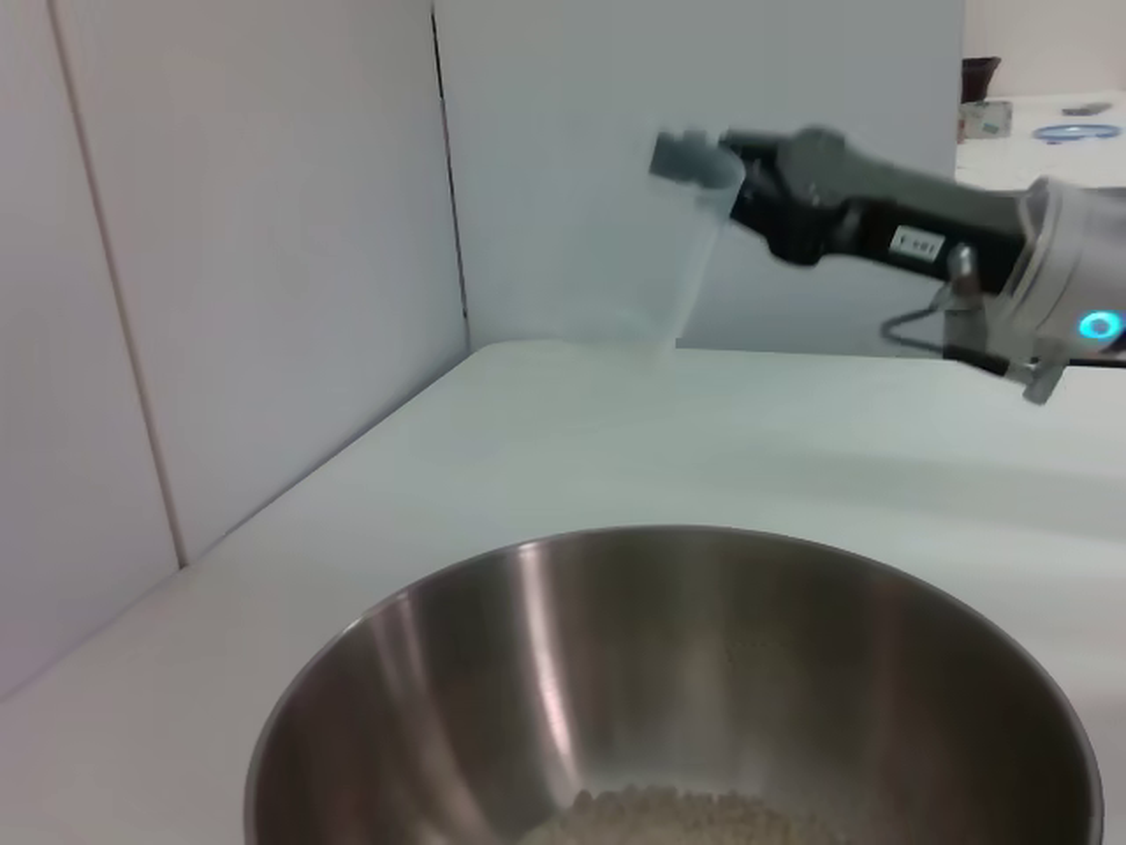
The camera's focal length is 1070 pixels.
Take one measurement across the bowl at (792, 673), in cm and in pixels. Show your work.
Physical size ≈ 21.8 cm
Opposite edges: (289, 686), (1056, 686)
Apparent size = 1056 − 289 = 767 px
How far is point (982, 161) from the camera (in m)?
1.797
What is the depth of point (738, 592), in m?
0.392
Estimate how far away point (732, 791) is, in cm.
38.4
